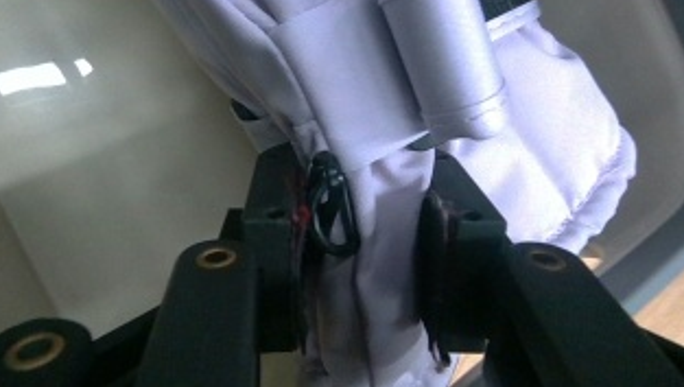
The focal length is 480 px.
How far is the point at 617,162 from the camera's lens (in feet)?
0.463

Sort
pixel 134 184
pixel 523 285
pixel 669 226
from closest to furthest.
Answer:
1. pixel 523 285
2. pixel 669 226
3. pixel 134 184

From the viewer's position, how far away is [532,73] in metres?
0.134

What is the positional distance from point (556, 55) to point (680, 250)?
59 mm

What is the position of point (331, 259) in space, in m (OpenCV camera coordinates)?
(-0.002, 0.012, 0.087)

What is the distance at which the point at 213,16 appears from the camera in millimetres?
80

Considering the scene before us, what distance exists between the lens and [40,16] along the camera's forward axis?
137mm

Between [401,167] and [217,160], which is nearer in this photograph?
[401,167]

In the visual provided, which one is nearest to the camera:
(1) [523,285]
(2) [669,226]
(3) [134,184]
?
(1) [523,285]

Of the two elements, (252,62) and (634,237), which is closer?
(252,62)

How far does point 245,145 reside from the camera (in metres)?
0.161

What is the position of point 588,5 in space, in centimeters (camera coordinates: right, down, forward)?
(7.5, -5.8, 14.7)

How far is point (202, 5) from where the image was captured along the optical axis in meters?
0.080

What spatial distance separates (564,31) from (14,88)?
0.563 feet

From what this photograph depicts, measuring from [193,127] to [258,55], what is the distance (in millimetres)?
82

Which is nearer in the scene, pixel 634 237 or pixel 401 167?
pixel 401 167

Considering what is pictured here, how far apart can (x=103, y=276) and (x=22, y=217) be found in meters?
0.029

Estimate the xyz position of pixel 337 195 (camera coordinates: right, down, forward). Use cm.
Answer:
(-0.1, 0.0, 8.4)

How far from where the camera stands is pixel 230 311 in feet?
0.199

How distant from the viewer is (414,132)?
0.083 m

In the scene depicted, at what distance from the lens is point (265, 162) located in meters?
0.094

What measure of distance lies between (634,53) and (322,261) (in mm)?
120

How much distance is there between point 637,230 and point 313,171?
0.091m
